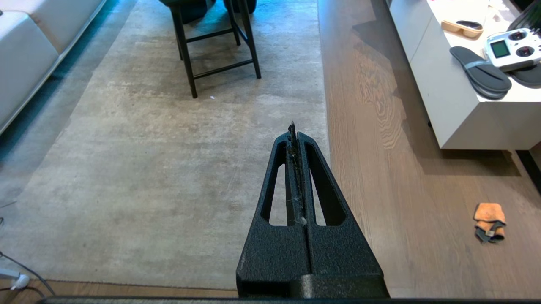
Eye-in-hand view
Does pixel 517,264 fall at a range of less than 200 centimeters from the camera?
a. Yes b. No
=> a. Yes
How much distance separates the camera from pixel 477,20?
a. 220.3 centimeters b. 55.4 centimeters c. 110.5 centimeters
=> c. 110.5 centimeters
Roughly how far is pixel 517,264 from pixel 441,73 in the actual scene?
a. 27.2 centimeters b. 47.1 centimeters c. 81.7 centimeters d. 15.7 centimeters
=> c. 81.7 centimeters
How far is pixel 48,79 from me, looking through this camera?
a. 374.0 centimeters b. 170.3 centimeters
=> b. 170.3 centimeters
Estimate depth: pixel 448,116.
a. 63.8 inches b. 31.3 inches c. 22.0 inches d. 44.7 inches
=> d. 44.7 inches
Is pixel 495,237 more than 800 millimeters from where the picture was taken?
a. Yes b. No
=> a. Yes
